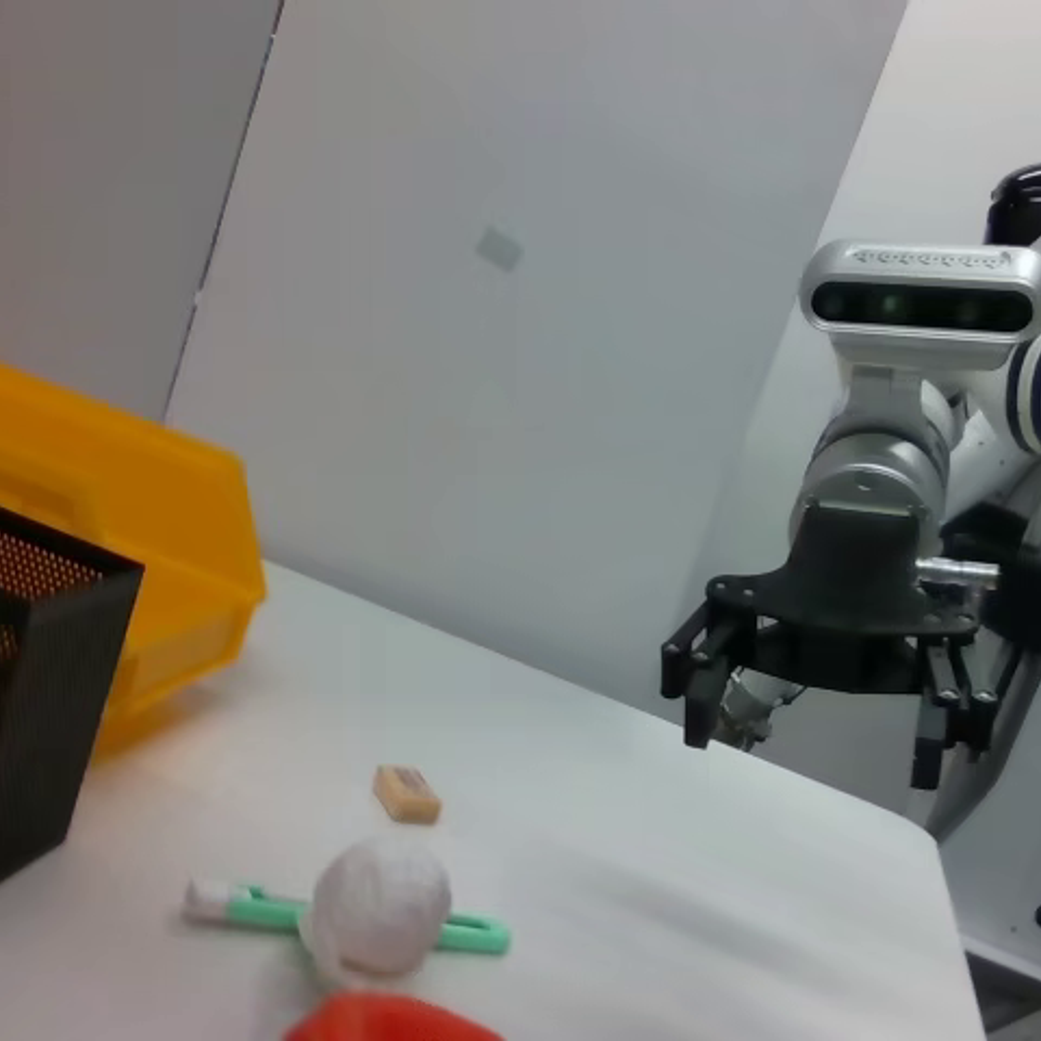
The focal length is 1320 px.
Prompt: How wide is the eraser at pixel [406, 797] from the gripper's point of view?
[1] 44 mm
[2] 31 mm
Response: 2

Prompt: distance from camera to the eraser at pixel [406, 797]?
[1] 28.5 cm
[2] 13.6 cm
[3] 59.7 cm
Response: 3

